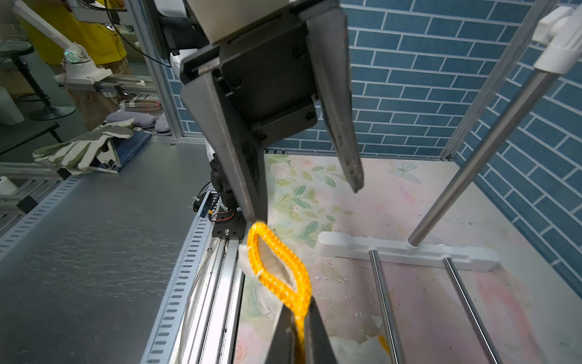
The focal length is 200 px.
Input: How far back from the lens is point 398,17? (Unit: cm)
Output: Approximately 52.7 centimeters.
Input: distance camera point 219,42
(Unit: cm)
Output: I'd estimate 11.5 centimeters.
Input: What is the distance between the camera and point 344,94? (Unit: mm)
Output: About 98 millimeters from the camera.
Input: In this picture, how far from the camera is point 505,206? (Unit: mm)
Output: 604 millimeters, roughly.
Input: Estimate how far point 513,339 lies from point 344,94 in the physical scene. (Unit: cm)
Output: About 54.8 centimeters, straight-line.
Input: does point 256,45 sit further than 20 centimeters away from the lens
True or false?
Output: false
